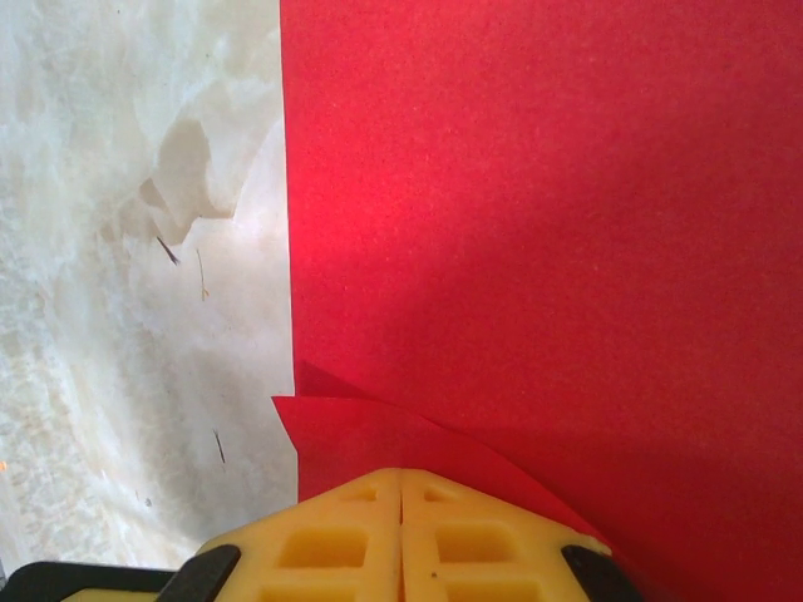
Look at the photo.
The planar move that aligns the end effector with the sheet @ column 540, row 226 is 1.8 cm to the right and 5.3 cm up.
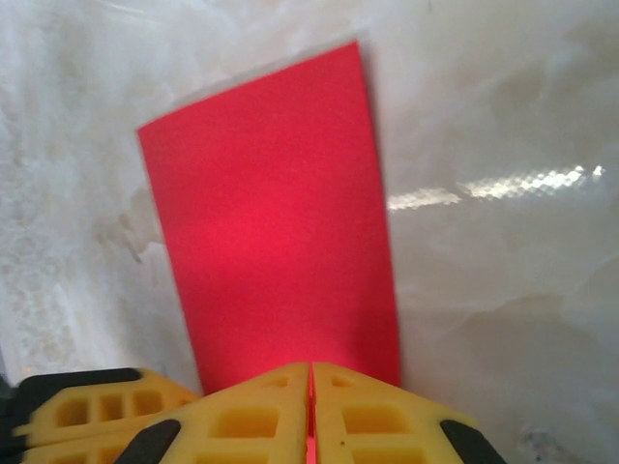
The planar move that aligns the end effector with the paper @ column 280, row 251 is 0.9 cm to the left and 2.0 cm up.
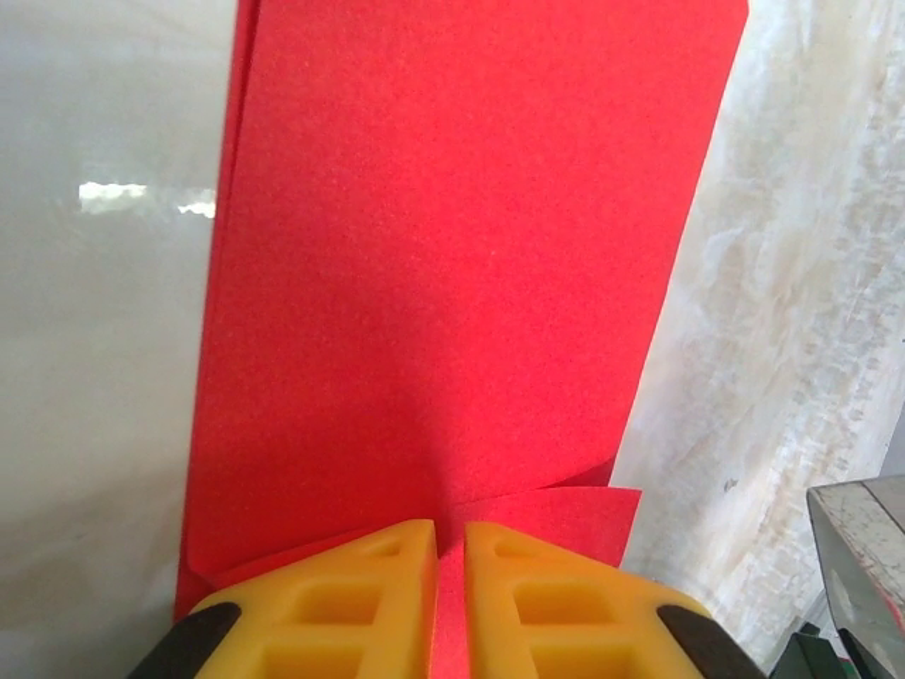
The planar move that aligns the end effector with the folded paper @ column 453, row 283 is 0.1 cm to the right and 4.4 cm up.
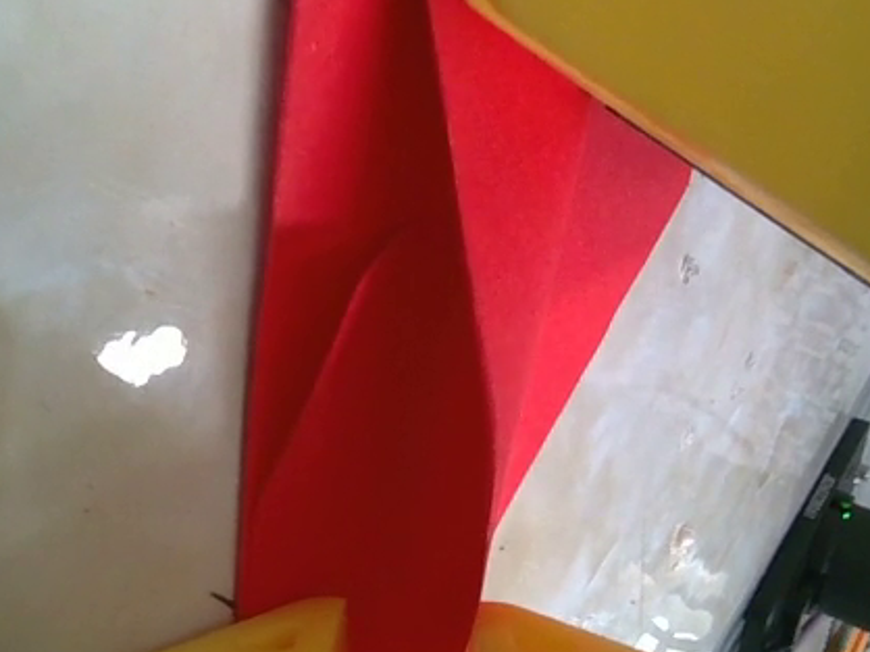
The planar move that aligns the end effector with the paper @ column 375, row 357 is 0.3 cm to the left and 3.4 cm up.
